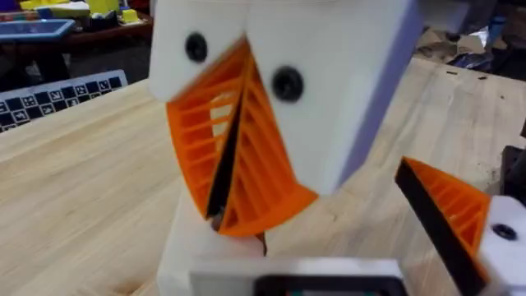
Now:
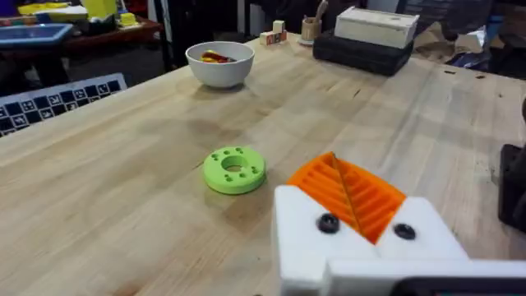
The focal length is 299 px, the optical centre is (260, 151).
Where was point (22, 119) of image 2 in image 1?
[23, 114]
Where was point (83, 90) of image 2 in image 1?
[84, 86]
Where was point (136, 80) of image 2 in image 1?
[137, 77]
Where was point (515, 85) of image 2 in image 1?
[517, 86]
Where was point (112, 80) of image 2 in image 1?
[113, 77]
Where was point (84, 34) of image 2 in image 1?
[85, 30]
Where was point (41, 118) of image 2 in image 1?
[42, 114]
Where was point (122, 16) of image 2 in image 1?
[124, 12]
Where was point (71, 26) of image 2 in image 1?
[73, 22]
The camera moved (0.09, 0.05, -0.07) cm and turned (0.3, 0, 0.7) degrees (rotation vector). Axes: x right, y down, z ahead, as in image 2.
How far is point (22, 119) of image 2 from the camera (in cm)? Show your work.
Match in image 1: (23, 114)
Lens distortion: small
With the camera's turn undone = (23, 114) rotated by (-0.3, 0, -0.7) degrees = (23, 118)
Parallax in x = 23 - 22 = 1 px, too small to triangulate
Estimated depth ≈ 120.0 cm
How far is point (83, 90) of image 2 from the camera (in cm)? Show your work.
Match in image 1: (84, 86)
Lens distortion: small
With the camera's turn undone = (84, 86) rotated by (-0.3, 0, -0.7) degrees = (83, 90)
Parallax in x = 83 - 83 = 0 px, too small to triangulate
Estimated depth ≈ 134.7 cm
